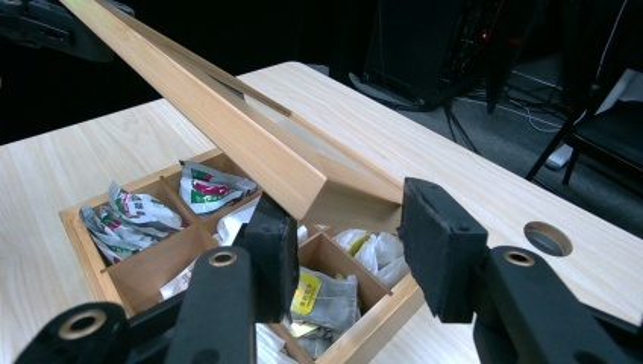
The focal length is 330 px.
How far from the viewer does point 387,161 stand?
1.493 feet

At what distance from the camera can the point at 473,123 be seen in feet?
5.729

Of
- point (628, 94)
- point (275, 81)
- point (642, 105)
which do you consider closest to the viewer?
point (275, 81)

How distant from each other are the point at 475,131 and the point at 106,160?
167.3 centimetres

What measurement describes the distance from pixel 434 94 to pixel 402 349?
5.437 ft

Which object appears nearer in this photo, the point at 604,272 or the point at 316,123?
the point at 604,272

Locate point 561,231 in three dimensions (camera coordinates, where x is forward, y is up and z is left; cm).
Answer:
(37.7, -5.7, -27.8)

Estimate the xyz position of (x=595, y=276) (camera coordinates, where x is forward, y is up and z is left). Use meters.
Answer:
(0.333, -0.097, -0.280)

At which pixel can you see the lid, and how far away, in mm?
[228,114], 87 mm

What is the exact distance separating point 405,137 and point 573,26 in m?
1.813

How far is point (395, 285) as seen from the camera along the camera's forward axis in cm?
24.3

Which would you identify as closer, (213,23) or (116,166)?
(116,166)

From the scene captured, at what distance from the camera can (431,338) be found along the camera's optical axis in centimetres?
27.7

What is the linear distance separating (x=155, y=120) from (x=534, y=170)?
1.164 meters

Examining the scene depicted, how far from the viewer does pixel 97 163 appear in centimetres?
41.8

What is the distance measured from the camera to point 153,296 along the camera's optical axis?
0.268 meters

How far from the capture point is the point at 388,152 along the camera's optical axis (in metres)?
0.472

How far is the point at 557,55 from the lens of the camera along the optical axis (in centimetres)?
185.9
